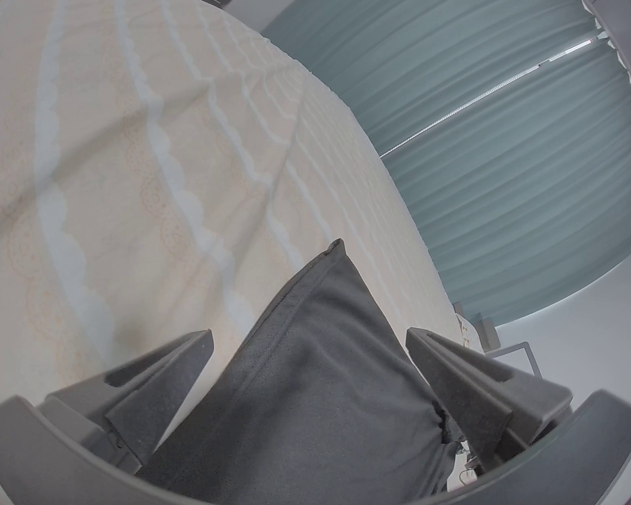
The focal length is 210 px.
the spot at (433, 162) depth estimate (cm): 124.1
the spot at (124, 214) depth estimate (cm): 8.5
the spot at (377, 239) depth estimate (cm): 40.7
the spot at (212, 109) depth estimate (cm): 16.0
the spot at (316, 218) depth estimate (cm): 24.6
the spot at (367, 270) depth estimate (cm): 31.2
